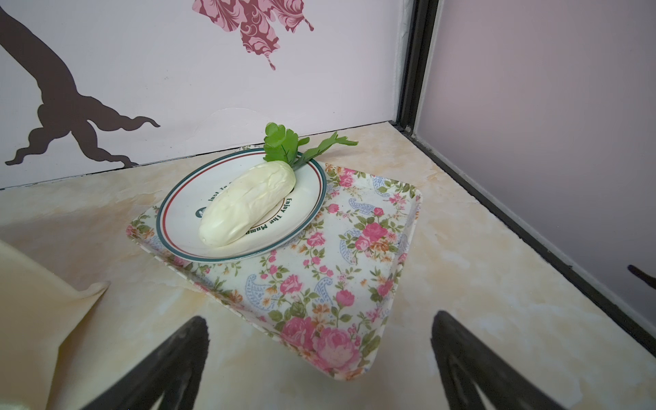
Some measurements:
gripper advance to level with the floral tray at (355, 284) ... 0.095 m
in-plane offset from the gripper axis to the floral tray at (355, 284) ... right 0.032 m and down 0.075 m
